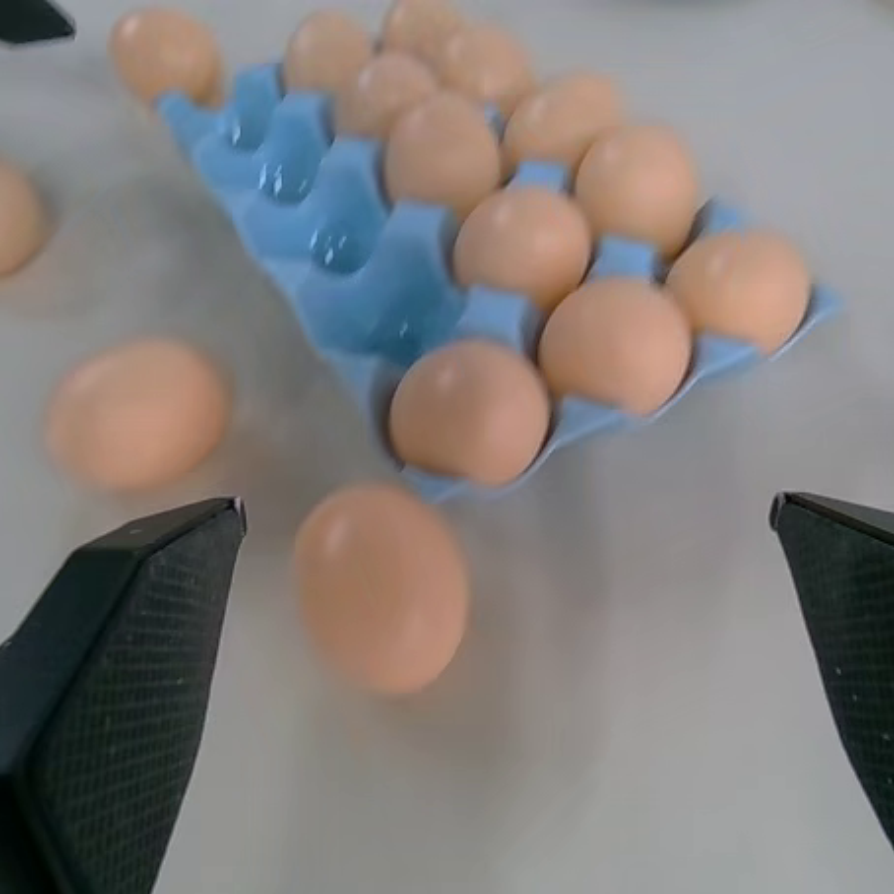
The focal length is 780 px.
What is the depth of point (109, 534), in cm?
8.0
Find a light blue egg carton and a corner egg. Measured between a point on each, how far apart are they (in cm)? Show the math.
Light blue egg carton: pixel (359, 264), depth ~ 25.5 cm
Corner egg: pixel (469, 414), depth ~ 17.9 cm
Offset in the image plane ~ 6.5 cm
Depth offset = 25.5 - 17.9 = 7.6 cm
Total distance = sqrt(offset in the image plane**2 + depth offset**2) = sqrt(6.5**2 + 7.6**2) = 10.0 cm
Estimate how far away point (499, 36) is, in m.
0.283
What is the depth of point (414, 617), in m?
0.160
